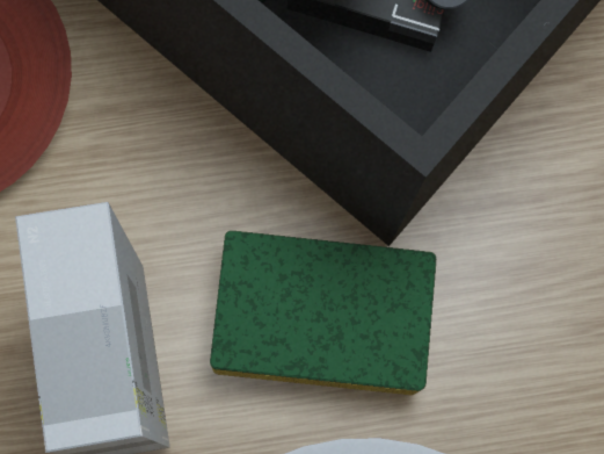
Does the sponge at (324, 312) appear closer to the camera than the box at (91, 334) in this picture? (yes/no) No.
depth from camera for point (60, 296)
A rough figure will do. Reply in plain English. It's 56 centimetres away.
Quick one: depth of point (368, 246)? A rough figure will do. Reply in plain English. It's about 70 centimetres away.
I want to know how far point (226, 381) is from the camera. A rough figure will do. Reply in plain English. I'd say 72 centimetres.
